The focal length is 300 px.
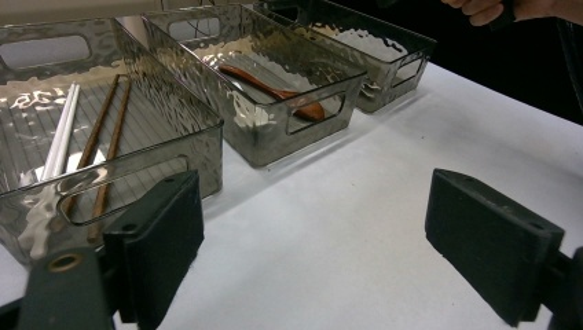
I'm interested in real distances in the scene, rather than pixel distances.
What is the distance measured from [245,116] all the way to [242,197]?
75 millimetres

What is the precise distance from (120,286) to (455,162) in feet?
1.249

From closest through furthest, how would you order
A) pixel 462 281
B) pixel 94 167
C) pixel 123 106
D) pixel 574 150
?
pixel 94 167 → pixel 462 281 → pixel 123 106 → pixel 574 150

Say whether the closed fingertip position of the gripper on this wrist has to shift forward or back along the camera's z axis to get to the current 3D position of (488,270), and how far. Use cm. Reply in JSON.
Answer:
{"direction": "back", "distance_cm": 4.0}

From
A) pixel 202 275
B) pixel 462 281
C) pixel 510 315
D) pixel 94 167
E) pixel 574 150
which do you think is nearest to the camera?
pixel 510 315

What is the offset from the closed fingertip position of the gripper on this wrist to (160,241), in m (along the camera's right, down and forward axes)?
(-0.041, 0.010, -0.043)

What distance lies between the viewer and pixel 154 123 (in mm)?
336

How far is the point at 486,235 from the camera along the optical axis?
0.074 meters

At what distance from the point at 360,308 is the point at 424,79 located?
44.8cm

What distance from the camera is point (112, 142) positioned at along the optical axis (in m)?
0.298

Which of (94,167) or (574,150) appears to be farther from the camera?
(574,150)

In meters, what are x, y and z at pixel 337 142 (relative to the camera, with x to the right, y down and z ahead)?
(0.056, -0.028, 0.361)

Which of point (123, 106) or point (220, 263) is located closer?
point (220, 263)

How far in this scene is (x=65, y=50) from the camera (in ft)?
1.142

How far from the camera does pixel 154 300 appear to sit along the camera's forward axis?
6.8cm

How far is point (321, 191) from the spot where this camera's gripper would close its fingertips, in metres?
0.185

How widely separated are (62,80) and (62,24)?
68 mm

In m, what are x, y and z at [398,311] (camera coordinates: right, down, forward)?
(0.079, 0.108, 0.219)

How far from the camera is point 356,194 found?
11.85 inches

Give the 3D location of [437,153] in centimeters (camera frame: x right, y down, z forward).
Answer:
(18.3, -1.5, 37.1)

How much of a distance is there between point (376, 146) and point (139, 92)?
0.304 meters

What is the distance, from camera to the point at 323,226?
10.48 inches

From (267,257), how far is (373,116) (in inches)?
10.40

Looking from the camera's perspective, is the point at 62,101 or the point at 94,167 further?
the point at 62,101

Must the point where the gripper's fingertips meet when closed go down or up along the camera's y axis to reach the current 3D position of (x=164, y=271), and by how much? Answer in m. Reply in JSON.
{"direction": "down", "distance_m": 0.018}

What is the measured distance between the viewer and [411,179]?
32.8 centimetres

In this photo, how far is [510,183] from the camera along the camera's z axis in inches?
13.61
